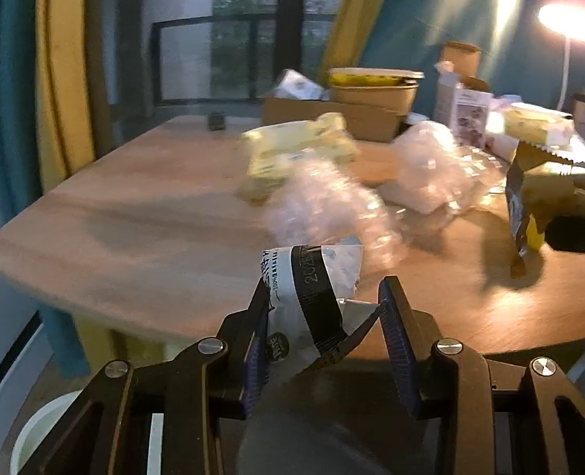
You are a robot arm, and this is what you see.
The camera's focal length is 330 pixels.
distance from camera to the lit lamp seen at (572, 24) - 38.7 cm.
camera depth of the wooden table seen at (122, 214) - 32.2 cm.
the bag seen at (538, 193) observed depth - 12.9 cm.
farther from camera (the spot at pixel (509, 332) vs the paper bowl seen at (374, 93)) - The paper bowl seen at (374, 93).
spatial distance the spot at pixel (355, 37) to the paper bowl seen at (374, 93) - 15.3 cm.
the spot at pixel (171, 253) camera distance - 27.3 cm.
